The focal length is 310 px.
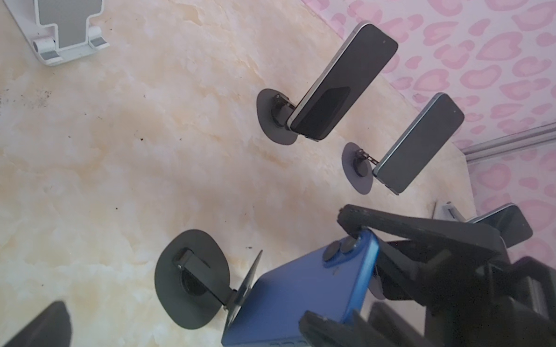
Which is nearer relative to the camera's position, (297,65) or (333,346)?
(333,346)

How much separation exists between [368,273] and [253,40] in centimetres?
38.9

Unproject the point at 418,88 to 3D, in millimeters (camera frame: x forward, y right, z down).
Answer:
(836, 333, -200)

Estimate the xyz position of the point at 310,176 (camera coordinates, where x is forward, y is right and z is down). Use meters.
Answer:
(0.491, 0.043, 0.002)

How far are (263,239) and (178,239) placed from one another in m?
0.116

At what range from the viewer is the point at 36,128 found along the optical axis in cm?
23.8

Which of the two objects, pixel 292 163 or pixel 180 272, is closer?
pixel 180 272

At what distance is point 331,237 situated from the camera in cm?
48.9

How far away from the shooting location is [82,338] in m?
0.236

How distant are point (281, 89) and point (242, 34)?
0.101 meters

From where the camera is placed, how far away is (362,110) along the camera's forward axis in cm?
65.9

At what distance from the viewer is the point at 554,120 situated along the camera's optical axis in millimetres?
890

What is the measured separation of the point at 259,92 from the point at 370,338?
15.42 inches

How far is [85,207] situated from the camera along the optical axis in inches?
10.06

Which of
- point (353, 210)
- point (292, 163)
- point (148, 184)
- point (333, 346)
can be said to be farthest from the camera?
point (292, 163)

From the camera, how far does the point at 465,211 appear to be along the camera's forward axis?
869mm

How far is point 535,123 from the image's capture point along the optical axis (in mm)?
904
